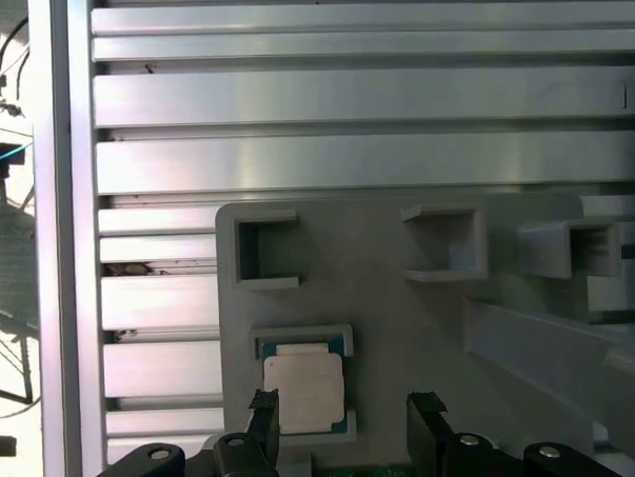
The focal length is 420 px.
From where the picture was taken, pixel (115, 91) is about 24.6 cm away.
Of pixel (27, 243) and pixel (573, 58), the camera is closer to pixel (573, 58).
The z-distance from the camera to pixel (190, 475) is 9.8 cm.
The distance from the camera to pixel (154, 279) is 24.4 cm.
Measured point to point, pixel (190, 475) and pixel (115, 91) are 22.5 cm apart.
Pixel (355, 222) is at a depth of 24.1 cm.
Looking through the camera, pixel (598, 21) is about 25.4 cm away.
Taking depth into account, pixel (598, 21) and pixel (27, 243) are 121.9 cm apart.
